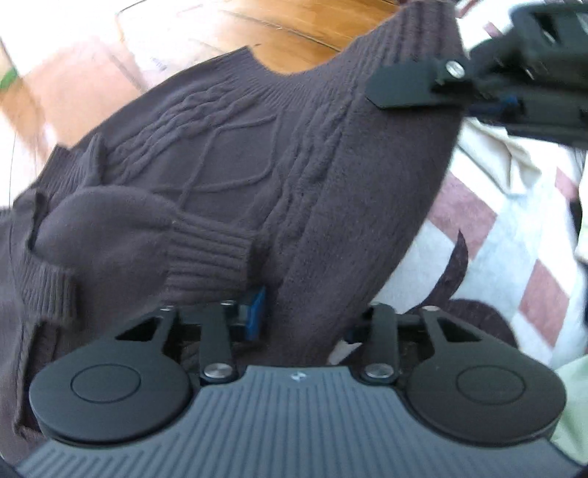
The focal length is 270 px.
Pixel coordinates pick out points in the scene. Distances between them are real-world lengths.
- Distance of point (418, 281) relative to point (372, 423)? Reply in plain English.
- The straight-line distance between point (372, 423) and point (418, 281) is 6.9 inches.
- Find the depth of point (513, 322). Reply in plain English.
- The range from the camera to point (513, 322) is 7.3 inches.
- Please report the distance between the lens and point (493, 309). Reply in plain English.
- Point (493, 309) sits 7.1 inches from the camera.
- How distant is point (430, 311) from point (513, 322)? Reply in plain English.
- A straight line from point (513, 322) to point (430, 311) would be 7.0 inches long.
